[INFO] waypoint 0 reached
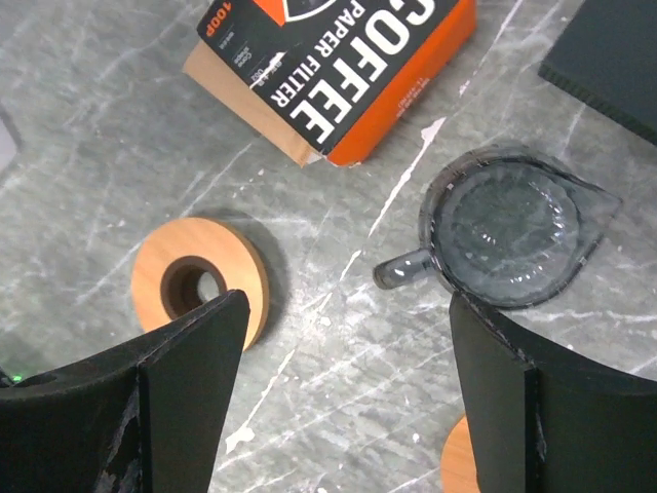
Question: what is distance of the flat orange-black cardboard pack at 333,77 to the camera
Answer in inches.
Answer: 11.0 in

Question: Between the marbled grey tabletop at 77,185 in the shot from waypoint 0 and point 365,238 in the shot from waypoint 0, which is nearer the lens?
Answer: point 365,238 in the shot from waypoint 0

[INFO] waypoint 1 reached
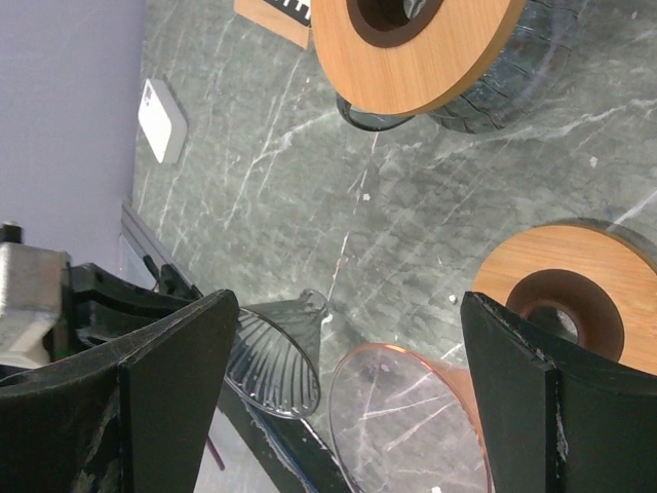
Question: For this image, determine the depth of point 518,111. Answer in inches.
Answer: 10.4 in

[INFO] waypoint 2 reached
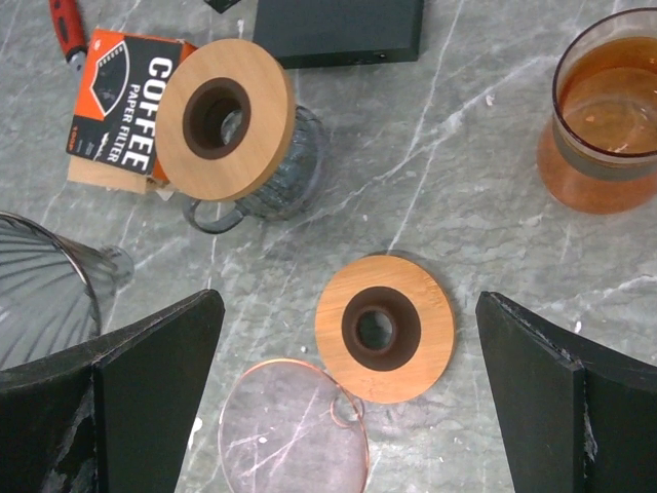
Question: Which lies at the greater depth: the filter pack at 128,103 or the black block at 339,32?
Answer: the filter pack

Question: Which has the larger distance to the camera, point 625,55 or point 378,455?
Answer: point 378,455

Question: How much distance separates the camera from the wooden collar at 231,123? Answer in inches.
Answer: 13.6 in

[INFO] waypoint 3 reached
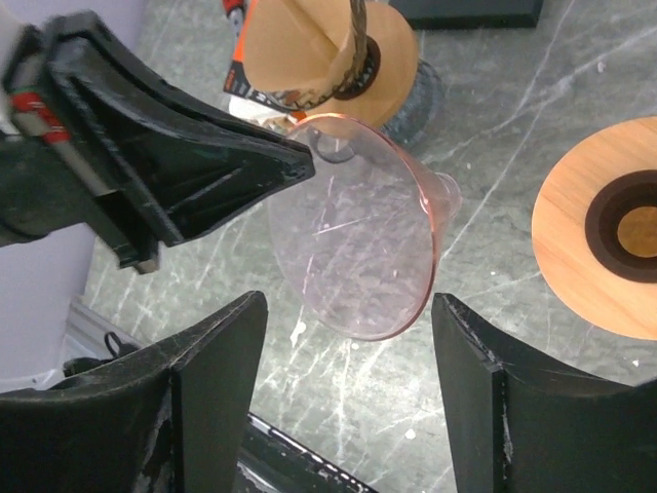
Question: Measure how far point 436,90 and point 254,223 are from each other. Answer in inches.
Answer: 11.6 in

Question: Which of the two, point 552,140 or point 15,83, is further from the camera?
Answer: point 552,140

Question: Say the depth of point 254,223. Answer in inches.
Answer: 23.8 in

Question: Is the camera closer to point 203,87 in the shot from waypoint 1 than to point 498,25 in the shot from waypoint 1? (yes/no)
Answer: no

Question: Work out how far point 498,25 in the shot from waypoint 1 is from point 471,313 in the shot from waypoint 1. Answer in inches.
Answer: 4.4 in

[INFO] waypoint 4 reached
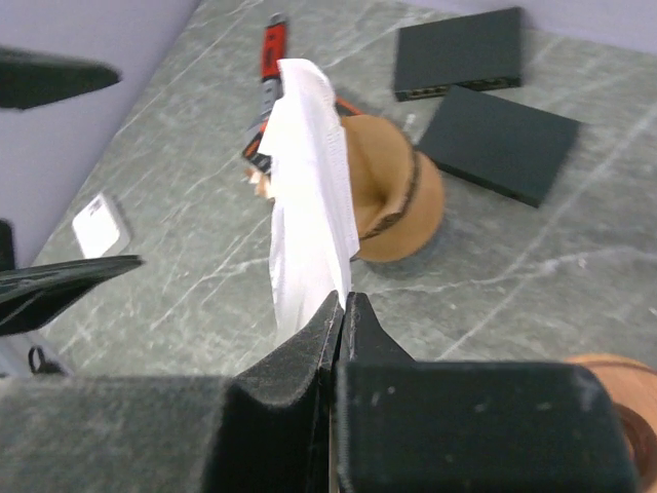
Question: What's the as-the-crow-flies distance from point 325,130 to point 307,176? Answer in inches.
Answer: 0.7 in

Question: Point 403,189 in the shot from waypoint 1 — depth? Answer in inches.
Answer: 13.4 in

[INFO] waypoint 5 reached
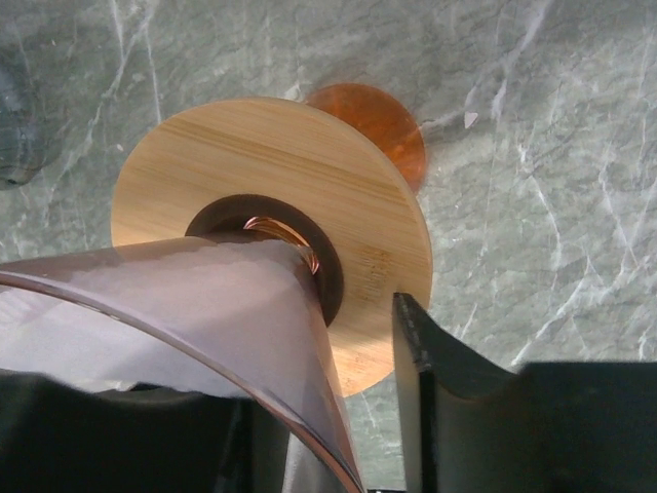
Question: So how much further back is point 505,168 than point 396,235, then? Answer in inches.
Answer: 4.5 in

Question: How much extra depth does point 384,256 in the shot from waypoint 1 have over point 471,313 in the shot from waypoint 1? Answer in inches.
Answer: 9.1 in

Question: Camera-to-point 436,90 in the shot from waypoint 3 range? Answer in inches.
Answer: 17.2 in

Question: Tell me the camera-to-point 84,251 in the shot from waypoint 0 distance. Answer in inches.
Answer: 16.8 in

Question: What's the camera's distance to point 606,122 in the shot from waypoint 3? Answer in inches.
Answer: 14.2 in

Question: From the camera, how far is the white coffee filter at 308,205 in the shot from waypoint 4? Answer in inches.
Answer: 5.1 in

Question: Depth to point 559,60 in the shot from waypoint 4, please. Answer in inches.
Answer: 20.0 in

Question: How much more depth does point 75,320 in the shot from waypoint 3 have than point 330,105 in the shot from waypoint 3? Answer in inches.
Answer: 17.7 in

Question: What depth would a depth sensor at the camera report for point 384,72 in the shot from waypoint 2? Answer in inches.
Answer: 15.4 in

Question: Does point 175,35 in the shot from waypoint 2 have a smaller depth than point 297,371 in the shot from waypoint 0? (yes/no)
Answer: no

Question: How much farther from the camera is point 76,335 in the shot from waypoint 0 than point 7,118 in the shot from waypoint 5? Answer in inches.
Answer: 5.2 in

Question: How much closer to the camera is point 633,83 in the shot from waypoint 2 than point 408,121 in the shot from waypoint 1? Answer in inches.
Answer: 2.7 in

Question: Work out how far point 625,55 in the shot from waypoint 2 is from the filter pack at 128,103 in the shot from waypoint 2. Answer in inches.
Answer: 16.7 in

